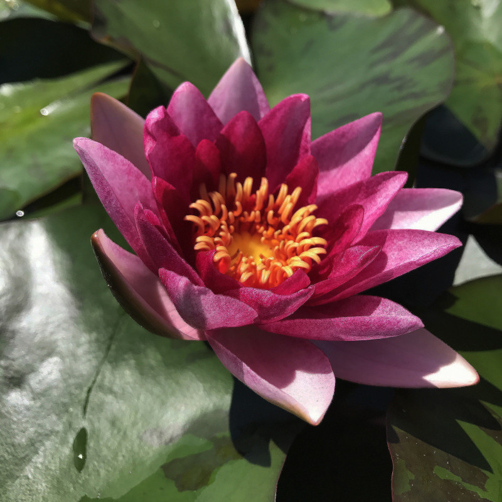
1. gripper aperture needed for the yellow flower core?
Approximately 4.0 centimetres.
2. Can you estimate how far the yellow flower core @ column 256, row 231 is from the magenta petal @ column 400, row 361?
Approximately 5.9 centimetres.
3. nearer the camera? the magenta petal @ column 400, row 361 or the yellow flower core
The magenta petal.
